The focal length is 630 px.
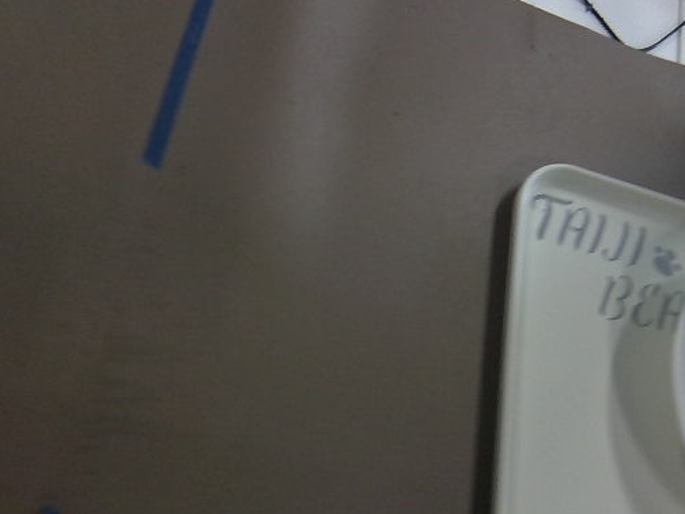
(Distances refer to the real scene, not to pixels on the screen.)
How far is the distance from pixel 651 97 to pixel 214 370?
336 mm

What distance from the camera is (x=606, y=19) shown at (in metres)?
0.558

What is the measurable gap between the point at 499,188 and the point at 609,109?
0.349ft

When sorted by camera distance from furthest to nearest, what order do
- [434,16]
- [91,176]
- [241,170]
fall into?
[434,16] → [241,170] → [91,176]

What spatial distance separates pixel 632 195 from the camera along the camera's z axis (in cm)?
38.6

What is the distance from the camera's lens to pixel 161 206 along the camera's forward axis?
31.7 cm

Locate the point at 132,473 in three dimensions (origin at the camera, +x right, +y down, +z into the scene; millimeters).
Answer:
(-93, 96, 279)

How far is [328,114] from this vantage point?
1.166ft

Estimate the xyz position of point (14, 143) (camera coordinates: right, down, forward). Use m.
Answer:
(-0.157, -0.054, 0.307)

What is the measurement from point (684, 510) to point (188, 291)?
29.3 cm

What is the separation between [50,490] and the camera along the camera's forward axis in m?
0.269

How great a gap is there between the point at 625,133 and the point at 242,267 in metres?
0.264

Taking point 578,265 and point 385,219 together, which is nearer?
point 385,219

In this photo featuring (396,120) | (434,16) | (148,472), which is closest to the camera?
(148,472)

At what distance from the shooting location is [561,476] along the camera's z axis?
328mm

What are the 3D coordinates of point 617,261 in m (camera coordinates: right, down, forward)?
(0.165, 0.003, 0.377)

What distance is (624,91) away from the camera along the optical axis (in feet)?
1.374

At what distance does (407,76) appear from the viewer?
37.6cm

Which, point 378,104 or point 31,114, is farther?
point 378,104

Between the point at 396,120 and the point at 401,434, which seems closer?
the point at 401,434

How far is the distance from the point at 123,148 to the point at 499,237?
8.19 inches

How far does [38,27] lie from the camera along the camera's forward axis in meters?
0.326

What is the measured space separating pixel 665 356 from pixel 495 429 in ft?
0.396
